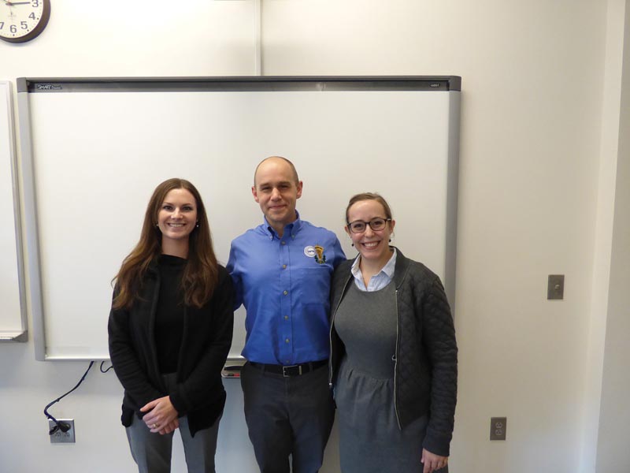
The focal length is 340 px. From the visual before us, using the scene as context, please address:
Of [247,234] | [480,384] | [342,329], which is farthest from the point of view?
[480,384]

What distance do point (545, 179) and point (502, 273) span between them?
0.50 m

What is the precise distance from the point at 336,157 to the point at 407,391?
102 centimetres

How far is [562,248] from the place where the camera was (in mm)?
1664

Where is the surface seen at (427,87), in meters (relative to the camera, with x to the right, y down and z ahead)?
(0.52, -0.69, 1.57)

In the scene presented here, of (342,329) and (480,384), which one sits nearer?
(342,329)

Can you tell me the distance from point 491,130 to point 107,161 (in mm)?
1830

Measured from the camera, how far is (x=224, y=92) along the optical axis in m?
1.56

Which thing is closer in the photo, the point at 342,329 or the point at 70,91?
the point at 342,329

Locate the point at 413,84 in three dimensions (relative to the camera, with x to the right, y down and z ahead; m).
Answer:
(0.45, -0.70, 1.56)

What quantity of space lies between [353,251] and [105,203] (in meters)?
1.21

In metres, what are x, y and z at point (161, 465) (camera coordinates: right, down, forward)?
(-0.59, 0.88, 1.30)

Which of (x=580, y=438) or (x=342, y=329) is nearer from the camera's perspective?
(x=342, y=329)

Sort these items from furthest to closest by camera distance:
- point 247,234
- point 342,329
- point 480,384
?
point 480,384, point 247,234, point 342,329

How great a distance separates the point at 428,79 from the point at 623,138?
95 centimetres

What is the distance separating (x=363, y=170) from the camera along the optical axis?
1.59 meters

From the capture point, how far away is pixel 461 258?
1661 mm

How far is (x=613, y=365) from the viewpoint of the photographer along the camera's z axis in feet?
5.43

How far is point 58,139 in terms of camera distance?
5.20 feet

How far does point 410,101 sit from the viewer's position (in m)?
1.56

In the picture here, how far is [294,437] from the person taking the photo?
1.37 meters

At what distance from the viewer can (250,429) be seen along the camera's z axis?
135 cm

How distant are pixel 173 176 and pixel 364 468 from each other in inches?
56.5
